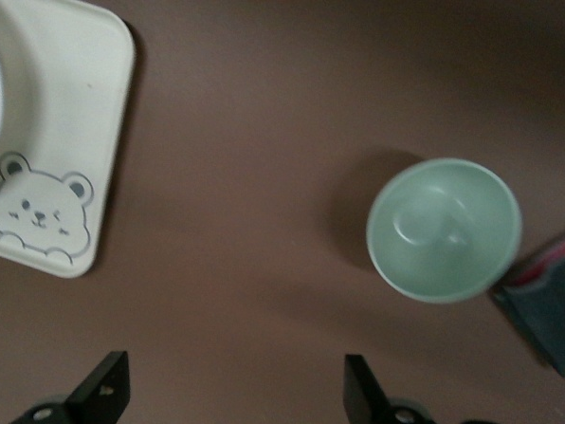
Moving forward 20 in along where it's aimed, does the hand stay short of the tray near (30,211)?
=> No.
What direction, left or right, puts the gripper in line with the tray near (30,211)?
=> Left.
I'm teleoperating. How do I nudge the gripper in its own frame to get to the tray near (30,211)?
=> Left 9.3 in, up 2.1 in and forward 9.2 in.
